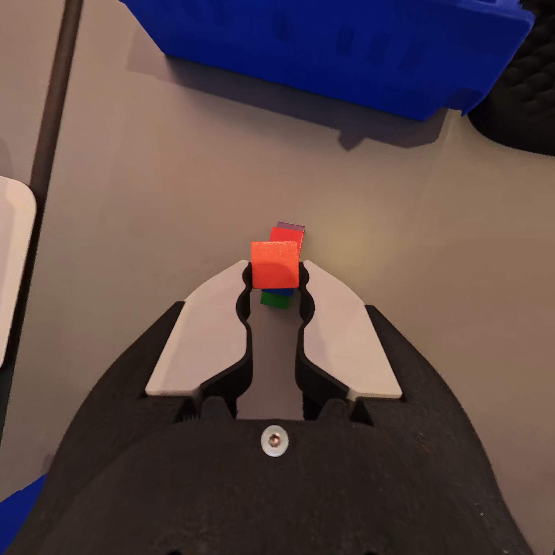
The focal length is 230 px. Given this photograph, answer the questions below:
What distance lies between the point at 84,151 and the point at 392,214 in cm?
32.3

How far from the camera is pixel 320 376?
67mm

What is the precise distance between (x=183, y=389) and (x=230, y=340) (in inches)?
0.79

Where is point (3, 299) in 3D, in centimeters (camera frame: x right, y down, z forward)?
(-30.4, 2.4, 25.9)

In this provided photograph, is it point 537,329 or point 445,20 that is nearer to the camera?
point 445,20

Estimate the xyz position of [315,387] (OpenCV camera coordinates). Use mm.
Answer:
(12, 34, 71)

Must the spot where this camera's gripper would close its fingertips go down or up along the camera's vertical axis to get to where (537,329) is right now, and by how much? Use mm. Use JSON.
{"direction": "down", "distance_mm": 55}

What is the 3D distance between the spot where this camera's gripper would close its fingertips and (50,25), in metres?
0.37

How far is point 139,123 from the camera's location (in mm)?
240

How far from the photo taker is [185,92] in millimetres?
234

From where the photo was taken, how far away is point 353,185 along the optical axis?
0.725 feet

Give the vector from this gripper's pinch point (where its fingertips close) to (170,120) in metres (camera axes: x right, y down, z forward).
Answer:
(-0.108, -0.151, 0.092)

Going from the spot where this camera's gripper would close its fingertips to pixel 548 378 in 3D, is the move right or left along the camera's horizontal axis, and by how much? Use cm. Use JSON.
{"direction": "right", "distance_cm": 24.5}

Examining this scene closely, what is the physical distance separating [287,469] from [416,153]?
26.0 cm

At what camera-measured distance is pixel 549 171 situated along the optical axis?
0.667ft

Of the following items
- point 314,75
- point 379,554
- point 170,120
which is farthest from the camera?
point 170,120

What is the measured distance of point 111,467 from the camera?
0.04 meters

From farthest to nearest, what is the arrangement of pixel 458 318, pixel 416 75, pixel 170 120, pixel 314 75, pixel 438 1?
pixel 170 120 → pixel 458 318 → pixel 314 75 → pixel 416 75 → pixel 438 1

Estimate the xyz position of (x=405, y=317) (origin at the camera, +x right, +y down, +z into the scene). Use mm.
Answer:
(121, 38, 221)

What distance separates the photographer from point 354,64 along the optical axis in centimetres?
17.1

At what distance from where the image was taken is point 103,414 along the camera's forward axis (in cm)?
5.7

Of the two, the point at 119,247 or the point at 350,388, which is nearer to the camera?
the point at 350,388

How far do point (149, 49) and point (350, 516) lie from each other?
1.196 feet

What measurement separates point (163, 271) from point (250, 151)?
0.495 feet

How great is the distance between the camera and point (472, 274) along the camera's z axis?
0.21m

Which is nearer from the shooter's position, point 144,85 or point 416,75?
point 416,75

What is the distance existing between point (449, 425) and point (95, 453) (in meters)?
0.08
